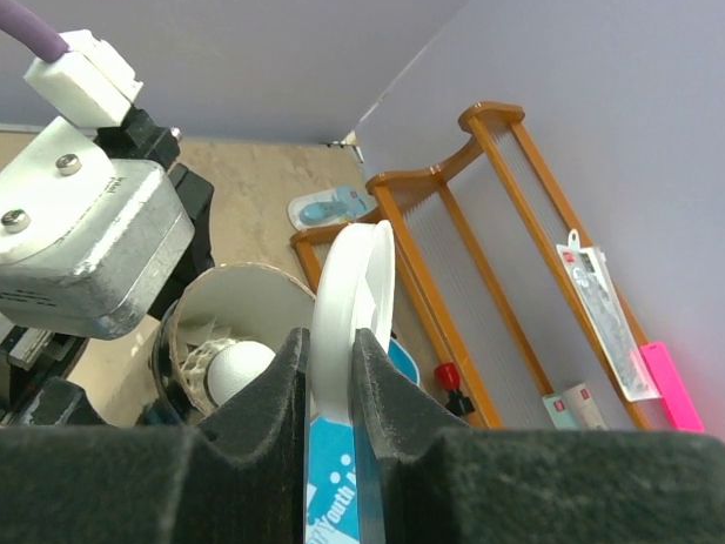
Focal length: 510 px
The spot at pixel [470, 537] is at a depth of 3.0 cm.
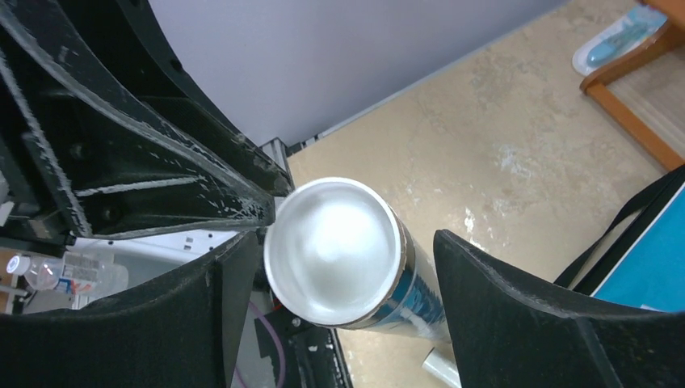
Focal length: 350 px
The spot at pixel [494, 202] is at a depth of 53.1 cm.
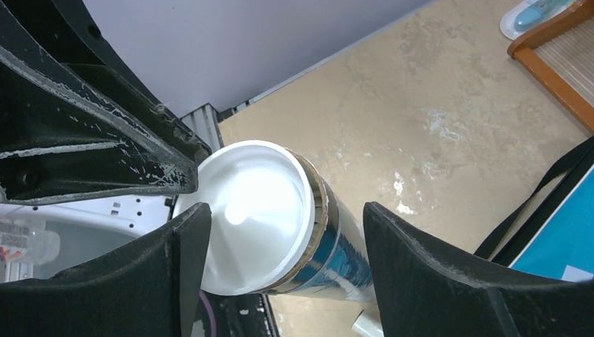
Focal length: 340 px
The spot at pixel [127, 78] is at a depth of 15.5 cm.
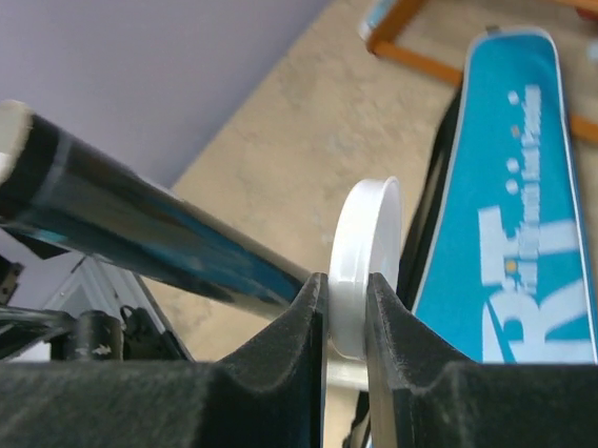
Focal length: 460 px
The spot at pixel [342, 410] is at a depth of 50.3 cm.
